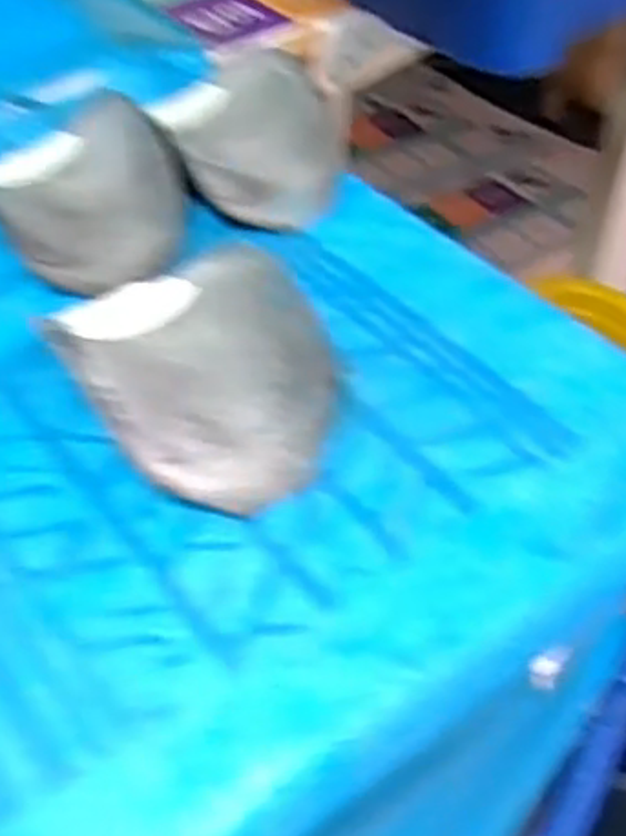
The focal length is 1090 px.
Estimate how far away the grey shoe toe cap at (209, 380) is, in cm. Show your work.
Endpoints: (131, 283), (260, 511)
Actual size: about 10.8 cm
Size in the image = sqrt((260 - 131)^2 + (511 - 283)^2) = 262 px
Depth = focal length * actual size / size in the image = 1090 * 10.8 / 262 = 44.9 cm
